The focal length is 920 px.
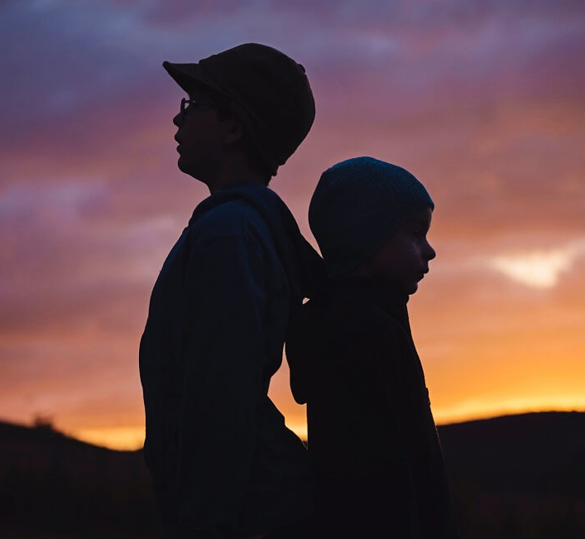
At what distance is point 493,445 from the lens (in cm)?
2140

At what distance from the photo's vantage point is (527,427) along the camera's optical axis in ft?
70.2

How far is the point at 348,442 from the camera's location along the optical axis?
2966 millimetres

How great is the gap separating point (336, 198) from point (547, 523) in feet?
61.6

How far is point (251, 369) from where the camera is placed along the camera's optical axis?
9.34 ft

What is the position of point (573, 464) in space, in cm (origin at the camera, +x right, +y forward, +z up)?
(637, 2097, -440)

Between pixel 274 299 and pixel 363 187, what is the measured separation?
0.55m

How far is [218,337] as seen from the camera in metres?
2.83

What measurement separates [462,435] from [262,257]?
19.6 meters

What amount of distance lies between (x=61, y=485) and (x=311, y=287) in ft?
60.2

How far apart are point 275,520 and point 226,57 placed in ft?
5.60

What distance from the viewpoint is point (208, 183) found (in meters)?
3.47

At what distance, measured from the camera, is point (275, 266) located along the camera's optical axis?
306 cm

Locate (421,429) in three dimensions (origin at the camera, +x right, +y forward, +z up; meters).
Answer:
(0.43, 3.05, -0.53)

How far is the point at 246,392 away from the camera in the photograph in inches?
111

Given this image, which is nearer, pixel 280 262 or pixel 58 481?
pixel 280 262

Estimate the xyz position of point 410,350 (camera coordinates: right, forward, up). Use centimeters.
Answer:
(40, 309, -27)

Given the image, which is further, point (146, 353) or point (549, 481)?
point (549, 481)

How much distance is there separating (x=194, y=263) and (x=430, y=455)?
3.29 feet

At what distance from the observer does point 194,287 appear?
2934 mm
